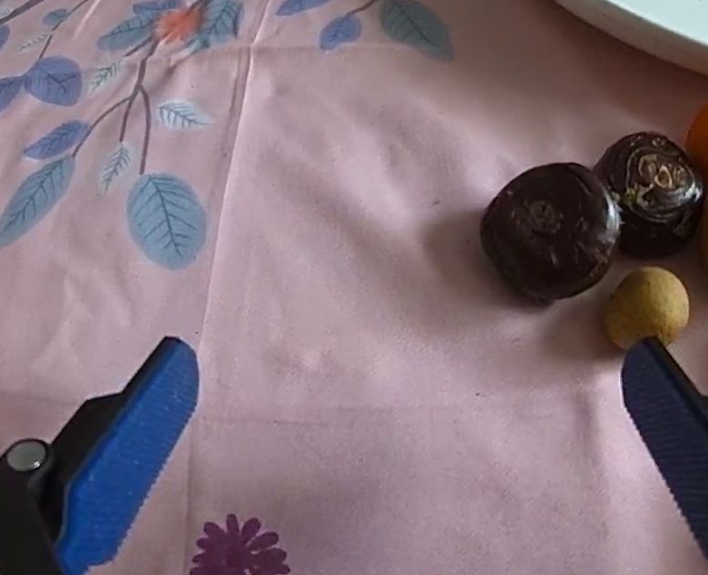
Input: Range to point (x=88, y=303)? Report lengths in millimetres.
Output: Looks like 173 millimetres.
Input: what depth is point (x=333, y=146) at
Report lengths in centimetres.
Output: It's 19.1 centimetres away.
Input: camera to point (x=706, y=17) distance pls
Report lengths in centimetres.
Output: About 19.6 centimetres.
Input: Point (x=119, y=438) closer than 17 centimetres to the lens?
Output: Yes
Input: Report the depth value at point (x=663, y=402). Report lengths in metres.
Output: Its depth is about 0.093 metres.
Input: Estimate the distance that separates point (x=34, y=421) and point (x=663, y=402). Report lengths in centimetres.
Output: Best guess: 17.3 centimetres.
